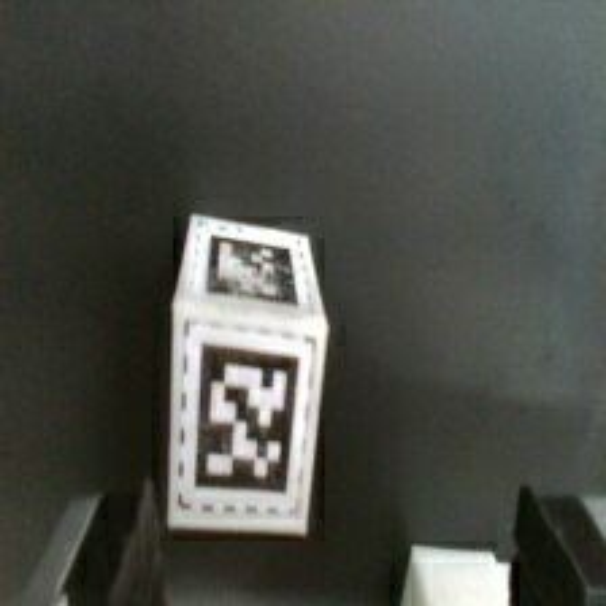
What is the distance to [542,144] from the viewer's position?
11.7 centimetres

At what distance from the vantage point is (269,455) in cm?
9.3

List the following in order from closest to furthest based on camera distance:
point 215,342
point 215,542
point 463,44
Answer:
point 215,342 → point 463,44 → point 215,542

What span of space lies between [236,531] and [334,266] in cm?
5.8

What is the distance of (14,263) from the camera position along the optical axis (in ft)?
0.35

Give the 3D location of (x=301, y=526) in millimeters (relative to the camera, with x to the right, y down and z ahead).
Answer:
(-1, 30, 98)

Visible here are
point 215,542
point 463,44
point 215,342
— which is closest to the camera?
point 215,342

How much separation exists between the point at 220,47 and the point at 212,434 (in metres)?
0.05

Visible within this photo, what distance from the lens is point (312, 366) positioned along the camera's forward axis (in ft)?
0.29

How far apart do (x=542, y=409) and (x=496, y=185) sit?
1.94 inches

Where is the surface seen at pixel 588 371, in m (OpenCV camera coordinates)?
(0.090, 0.013, 0.138)

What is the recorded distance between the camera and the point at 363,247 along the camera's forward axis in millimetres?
118

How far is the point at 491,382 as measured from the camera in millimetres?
134

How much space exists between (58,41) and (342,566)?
4.63 inches

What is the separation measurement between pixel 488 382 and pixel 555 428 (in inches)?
1.11

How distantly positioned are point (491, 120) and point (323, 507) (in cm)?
8.1

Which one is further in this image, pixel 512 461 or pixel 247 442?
pixel 512 461

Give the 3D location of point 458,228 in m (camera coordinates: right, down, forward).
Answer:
(0.042, -0.011, 0.120)

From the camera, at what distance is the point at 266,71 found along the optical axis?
0.340 ft

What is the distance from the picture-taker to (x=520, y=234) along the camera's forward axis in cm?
12.3

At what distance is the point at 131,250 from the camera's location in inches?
4.31

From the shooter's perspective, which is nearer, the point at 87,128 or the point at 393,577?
the point at 87,128
